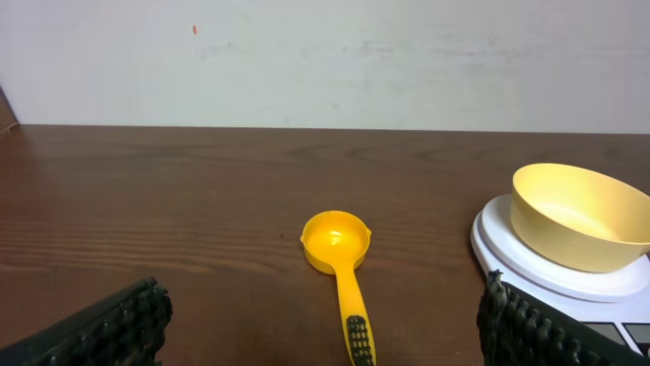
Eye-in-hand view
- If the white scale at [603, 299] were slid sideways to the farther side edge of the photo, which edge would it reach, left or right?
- left
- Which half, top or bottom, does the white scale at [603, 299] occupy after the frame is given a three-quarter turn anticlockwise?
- bottom
